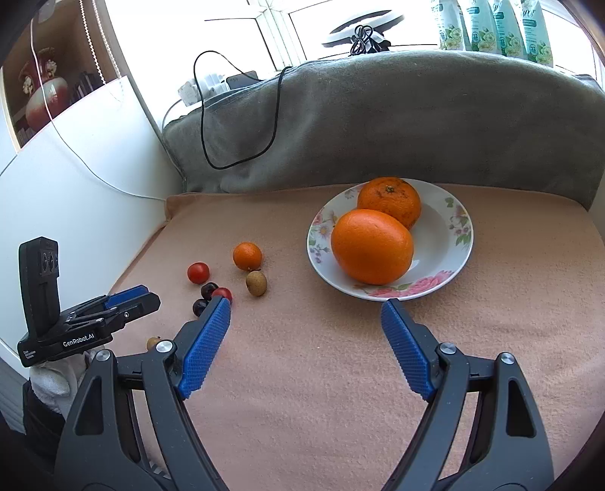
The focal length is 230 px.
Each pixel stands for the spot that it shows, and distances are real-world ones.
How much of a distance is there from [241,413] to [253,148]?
0.358 m

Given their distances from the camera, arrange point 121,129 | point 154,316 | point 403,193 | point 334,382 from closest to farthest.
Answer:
1. point 334,382
2. point 403,193
3. point 154,316
4. point 121,129

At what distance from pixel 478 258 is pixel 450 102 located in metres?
0.173

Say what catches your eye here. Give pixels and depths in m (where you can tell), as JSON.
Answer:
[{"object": "white wall", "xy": [76, 196]}, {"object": "flowered plate", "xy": [459, 234], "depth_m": 0.197}, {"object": "ring light", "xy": [358, 19]}]

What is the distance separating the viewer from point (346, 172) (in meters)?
0.314

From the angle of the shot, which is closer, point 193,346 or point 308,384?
point 193,346

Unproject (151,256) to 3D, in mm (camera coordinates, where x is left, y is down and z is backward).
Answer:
(323, 37, -417)

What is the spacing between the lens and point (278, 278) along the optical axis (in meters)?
0.270

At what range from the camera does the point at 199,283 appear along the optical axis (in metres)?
0.308

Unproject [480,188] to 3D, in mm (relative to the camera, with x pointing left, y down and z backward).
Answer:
(-239, -68, -242)

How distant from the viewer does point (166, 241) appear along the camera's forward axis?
437 millimetres

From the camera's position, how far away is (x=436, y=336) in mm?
160

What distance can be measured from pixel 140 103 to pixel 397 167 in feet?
1.857

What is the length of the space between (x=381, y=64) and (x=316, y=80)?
0.269ft

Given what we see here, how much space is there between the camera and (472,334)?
0.479 feet

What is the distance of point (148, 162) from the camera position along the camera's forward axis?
43.3cm

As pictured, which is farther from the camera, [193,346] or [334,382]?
[334,382]

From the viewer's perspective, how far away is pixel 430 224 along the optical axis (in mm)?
237
